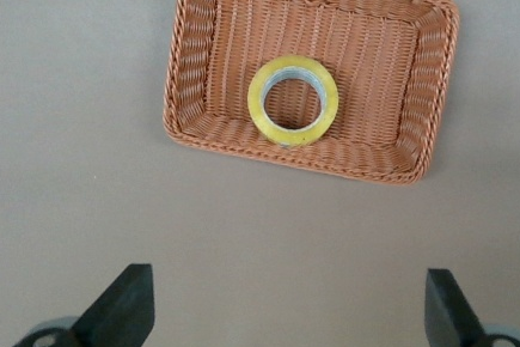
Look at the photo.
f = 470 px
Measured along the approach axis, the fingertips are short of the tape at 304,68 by 38.0 cm.
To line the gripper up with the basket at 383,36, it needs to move 8.8 cm to the right.
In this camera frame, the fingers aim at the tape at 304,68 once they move up.
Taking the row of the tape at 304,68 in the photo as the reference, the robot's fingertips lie below it.
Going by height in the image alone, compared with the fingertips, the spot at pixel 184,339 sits lower.
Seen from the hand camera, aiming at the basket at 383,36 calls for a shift up.
